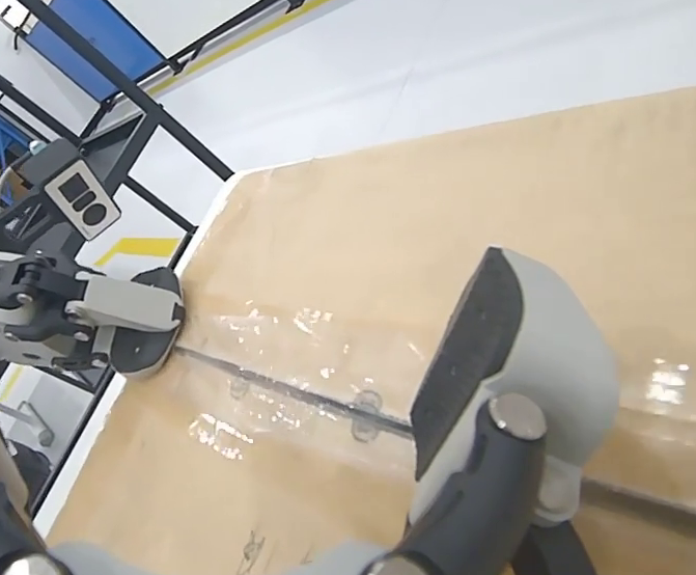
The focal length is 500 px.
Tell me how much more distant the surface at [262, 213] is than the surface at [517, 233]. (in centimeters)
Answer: The surface at [262, 213] sits 9.6 cm further back.
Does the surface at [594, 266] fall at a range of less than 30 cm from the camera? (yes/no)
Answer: yes
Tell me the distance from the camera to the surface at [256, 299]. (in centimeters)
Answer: It's about 21.9 cm away.
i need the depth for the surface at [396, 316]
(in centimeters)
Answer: Looks like 17.0 cm.
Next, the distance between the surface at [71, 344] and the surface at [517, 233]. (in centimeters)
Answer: About 21.7 cm, straight-line.
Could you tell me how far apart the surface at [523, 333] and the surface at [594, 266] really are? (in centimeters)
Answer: Around 6.7 cm, point to point.
